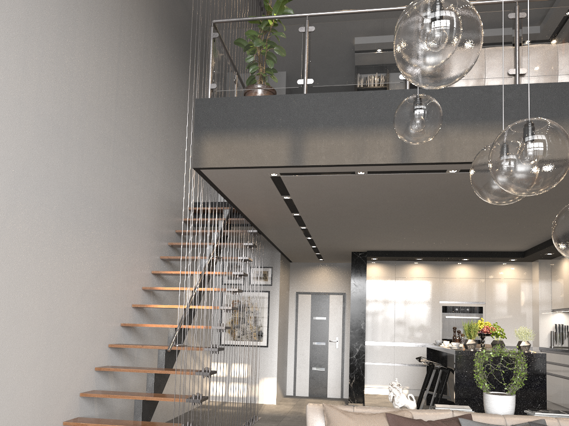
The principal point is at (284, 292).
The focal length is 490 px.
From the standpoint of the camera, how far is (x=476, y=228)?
239 inches

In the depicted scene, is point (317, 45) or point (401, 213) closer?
point (317, 45)

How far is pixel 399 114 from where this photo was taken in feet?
6.06

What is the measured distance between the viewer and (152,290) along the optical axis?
595 cm

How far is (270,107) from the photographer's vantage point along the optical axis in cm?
400

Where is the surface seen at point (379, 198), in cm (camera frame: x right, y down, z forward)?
(95, -93, 482)

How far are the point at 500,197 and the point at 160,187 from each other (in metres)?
5.22

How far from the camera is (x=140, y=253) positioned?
577 centimetres

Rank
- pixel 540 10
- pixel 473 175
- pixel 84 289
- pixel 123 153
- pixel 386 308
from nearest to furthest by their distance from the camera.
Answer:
pixel 473 175, pixel 540 10, pixel 84 289, pixel 123 153, pixel 386 308

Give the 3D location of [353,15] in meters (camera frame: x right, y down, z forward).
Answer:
(1.02, -4.08, 7.15)

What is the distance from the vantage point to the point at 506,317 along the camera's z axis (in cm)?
806

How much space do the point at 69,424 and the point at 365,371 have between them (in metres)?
5.22

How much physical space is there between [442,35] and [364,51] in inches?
121

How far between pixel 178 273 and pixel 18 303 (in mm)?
2430

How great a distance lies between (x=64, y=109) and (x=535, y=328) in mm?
7329

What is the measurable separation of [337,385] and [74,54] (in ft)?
23.1

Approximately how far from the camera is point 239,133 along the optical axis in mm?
4022

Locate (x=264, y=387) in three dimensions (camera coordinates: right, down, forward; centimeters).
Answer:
(-35, 166, 847)

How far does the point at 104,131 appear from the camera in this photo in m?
4.91

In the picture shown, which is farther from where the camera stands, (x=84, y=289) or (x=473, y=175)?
(x=84, y=289)

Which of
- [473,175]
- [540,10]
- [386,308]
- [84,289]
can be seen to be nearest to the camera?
[473,175]

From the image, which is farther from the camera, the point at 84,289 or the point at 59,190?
the point at 84,289

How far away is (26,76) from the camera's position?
3.77 m
